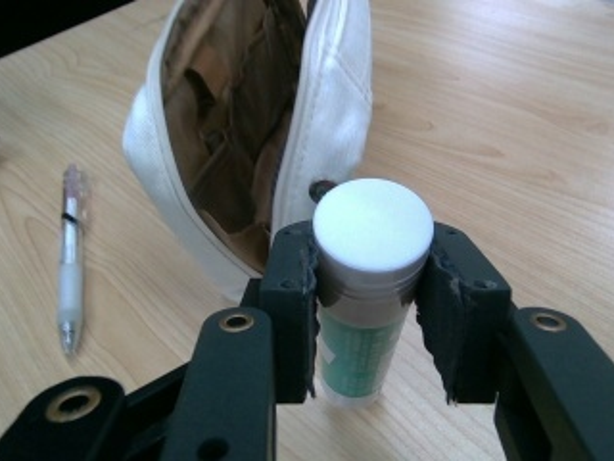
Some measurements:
> Relative to the camera, is the white cap located at (x=371, y=279) farther off than the tabletop located at (x=578, y=164)? Return JSON.
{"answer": false}
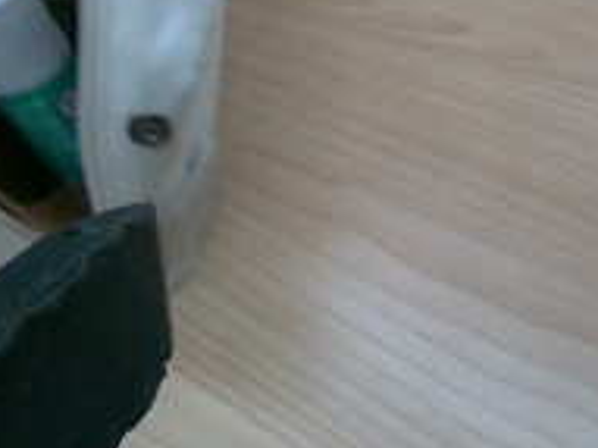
> Relative to the camera, is the white-capped green tube located at (x=1, y=48) farther off than the spot at (x=496, y=120)? Return JSON.
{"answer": false}
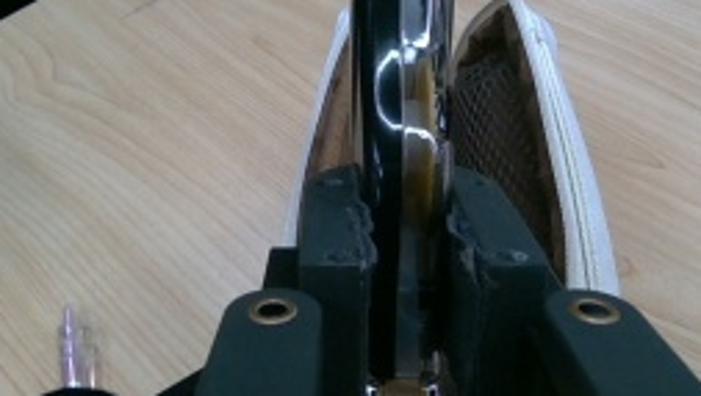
> Relative to the camera, is the glossy black phone located at (x=397, y=56) farther off than the pouch located at (x=538, y=112)? Return JSON.
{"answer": false}
